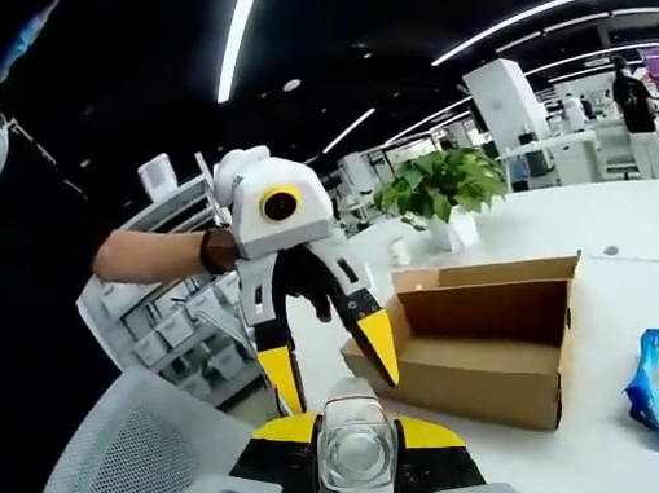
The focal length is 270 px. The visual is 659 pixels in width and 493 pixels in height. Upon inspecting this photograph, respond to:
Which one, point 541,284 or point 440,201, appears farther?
point 440,201

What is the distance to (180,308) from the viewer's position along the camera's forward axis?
2.217m

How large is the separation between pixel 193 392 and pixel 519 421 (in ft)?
8.571

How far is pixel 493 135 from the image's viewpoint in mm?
4530

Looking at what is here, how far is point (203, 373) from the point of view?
7.025 ft

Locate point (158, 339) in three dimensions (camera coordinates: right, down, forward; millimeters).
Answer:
(-1550, 750, 1999)

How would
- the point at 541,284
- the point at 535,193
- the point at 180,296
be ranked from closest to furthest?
the point at 541,284 < the point at 535,193 < the point at 180,296

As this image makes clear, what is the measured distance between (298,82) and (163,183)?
214.7 cm

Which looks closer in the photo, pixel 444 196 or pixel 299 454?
pixel 299 454

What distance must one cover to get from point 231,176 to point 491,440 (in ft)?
1.138

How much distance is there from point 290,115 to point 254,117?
70.2 centimetres

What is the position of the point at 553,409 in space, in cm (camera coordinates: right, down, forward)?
(19.9, 13.8, 14.9)

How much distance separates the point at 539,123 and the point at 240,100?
5.124 m

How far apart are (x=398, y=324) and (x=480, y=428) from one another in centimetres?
23.7

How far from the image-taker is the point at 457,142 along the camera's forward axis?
17.880 feet

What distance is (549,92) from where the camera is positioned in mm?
3873

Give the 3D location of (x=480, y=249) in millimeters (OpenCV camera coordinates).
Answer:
(409, -4, 667)

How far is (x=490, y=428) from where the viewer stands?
20.7 cm

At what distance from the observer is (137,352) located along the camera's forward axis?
1.881m

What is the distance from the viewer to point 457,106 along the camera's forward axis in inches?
202.32

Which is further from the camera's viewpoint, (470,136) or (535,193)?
(470,136)

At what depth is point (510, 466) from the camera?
150 mm

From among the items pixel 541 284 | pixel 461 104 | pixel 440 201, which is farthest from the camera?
pixel 461 104
